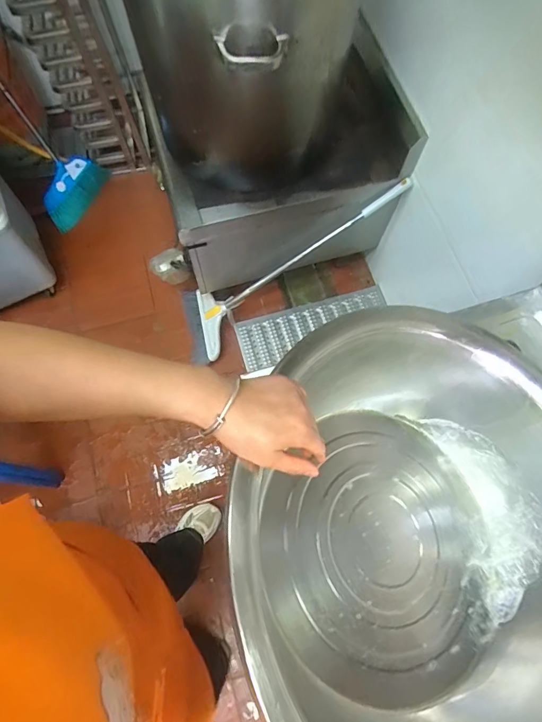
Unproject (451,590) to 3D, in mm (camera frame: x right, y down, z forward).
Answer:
(283, 360, 652)

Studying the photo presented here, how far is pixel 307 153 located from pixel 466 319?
81.0 centimetres

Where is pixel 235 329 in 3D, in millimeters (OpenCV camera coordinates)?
(-134, -116, 1564)

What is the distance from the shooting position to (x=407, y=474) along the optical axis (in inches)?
28.00

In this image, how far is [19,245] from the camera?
52.04 inches

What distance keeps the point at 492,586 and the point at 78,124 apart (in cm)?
198.1

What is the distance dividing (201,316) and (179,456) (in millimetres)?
505

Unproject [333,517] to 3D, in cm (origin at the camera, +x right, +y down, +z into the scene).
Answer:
(9.4, 23.6, 63.1)

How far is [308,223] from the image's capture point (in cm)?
130.6

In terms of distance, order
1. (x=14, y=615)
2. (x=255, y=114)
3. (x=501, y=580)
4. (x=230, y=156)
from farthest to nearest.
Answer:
(x=230, y=156) → (x=255, y=114) → (x=501, y=580) → (x=14, y=615)

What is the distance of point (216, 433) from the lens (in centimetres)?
38.8

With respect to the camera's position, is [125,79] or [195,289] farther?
[125,79]

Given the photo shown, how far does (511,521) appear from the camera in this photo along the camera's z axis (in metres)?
0.678

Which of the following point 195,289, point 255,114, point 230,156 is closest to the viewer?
point 255,114

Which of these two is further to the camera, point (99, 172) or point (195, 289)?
point (99, 172)

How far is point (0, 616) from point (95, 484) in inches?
53.05

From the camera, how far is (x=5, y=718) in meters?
0.179

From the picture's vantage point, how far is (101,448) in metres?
1.426

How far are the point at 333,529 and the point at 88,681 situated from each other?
44.1 cm

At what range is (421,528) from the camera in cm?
68.1

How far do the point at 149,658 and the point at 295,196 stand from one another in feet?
3.713

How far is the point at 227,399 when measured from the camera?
1.269ft
